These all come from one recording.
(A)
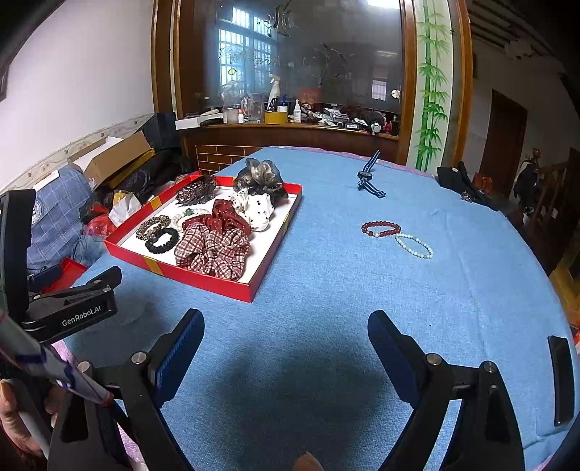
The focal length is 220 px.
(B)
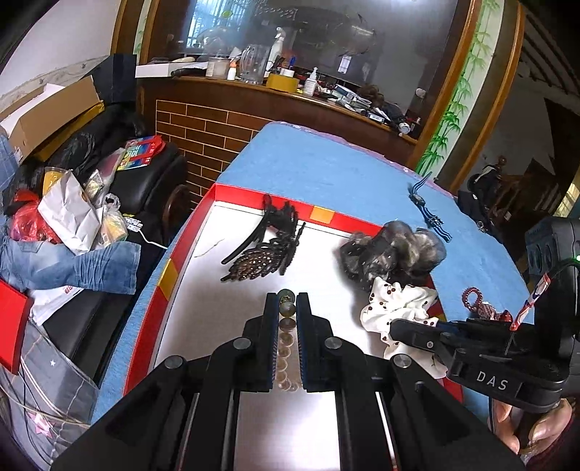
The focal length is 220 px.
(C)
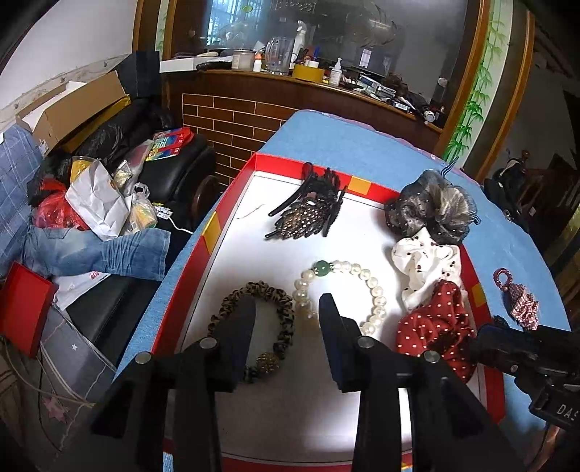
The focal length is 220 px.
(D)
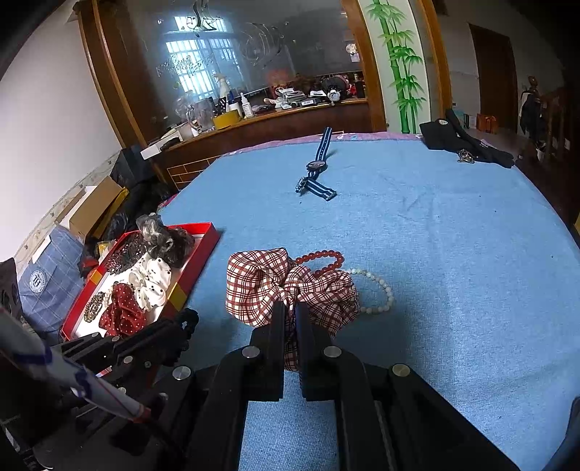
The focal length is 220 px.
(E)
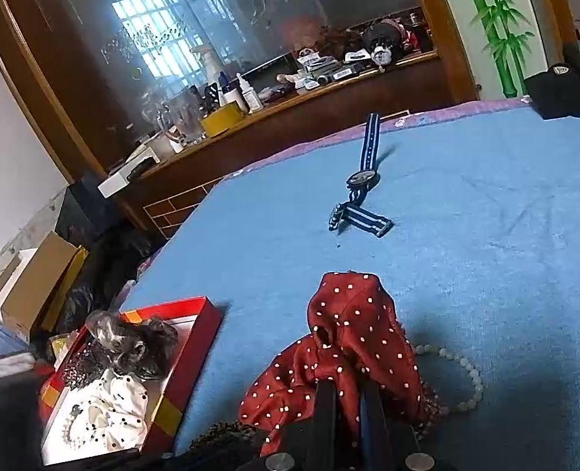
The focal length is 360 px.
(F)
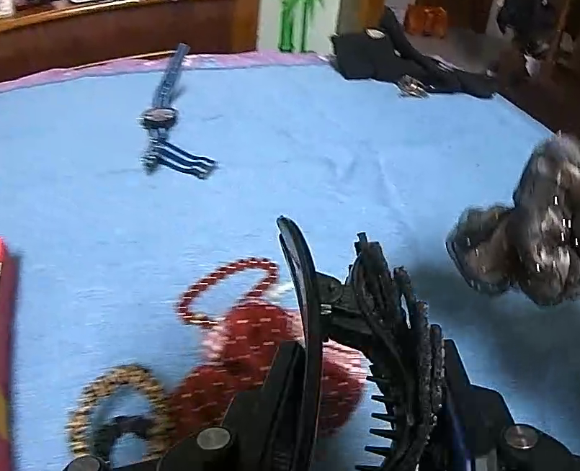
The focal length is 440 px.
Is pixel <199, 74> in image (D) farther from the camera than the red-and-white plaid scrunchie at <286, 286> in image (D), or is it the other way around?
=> pixel <199, 74> in image (D)
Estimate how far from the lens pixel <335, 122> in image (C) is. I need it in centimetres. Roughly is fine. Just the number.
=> 50
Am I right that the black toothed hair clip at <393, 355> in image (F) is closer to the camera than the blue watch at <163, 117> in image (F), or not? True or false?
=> True
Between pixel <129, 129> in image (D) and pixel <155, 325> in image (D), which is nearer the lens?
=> pixel <155, 325> in image (D)
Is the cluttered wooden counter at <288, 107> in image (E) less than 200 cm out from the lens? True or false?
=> True
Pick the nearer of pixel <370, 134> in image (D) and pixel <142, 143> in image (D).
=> pixel <370, 134> in image (D)
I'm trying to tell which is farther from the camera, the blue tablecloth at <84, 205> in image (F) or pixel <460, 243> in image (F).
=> blue tablecloth at <84, 205> in image (F)
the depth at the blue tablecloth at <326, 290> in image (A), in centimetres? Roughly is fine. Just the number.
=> 25
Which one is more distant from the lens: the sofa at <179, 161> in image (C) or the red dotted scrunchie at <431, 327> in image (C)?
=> sofa
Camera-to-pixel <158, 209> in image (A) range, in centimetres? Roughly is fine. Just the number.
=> 38
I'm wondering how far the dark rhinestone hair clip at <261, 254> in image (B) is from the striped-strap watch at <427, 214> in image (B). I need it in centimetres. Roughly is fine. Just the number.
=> 40
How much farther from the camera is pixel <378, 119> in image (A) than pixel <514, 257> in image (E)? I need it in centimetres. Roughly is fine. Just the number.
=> 50
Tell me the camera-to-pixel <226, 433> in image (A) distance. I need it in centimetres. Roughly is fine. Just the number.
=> 12
